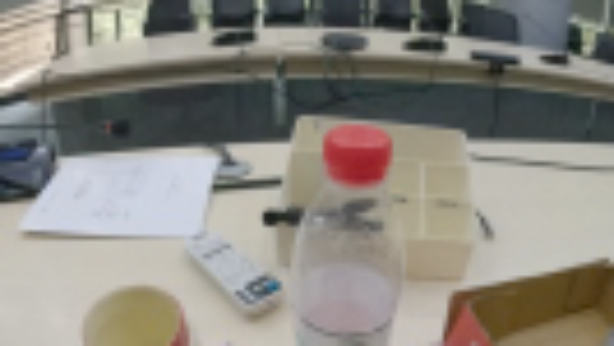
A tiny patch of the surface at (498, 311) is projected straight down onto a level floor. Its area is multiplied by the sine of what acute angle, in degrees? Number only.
8
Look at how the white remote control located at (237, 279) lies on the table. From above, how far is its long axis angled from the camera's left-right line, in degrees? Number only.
49
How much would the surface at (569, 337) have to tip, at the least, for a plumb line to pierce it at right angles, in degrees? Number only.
0
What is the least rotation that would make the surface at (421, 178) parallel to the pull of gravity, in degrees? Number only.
60
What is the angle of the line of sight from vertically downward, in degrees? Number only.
63
